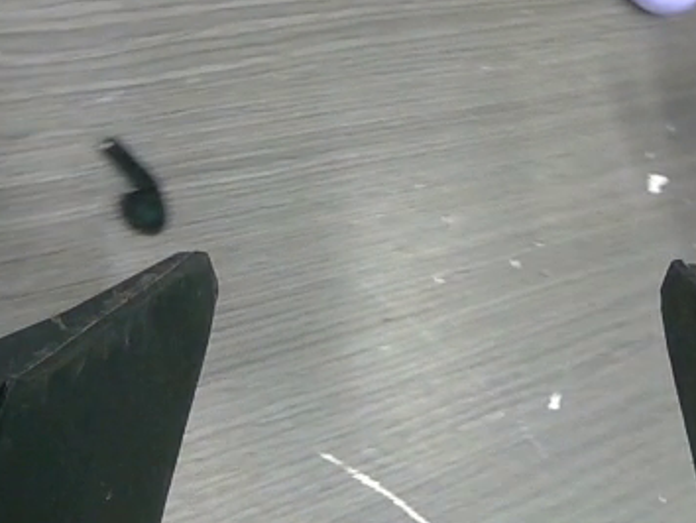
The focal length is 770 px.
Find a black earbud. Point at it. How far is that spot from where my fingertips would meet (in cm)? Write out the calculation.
Where the fingertips would meet: pixel (434, 274), depth ≈ 14.9 cm
Black earbud: pixel (142, 207), depth ≈ 23.5 cm
Forward = object depth - fingertip depth = 23.5 - 14.9 = 8.6 cm
Right of the fingertips ≈ -9.0 cm
Down from the fingertips ≈ -1.0 cm
Straight-line distance = √(forward² + right² + down²) = √(8.6² + (-9.0)² + (-1.0)²) = 12.5 cm
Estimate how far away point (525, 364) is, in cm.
30.1
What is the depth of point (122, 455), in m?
0.108
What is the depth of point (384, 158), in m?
0.281
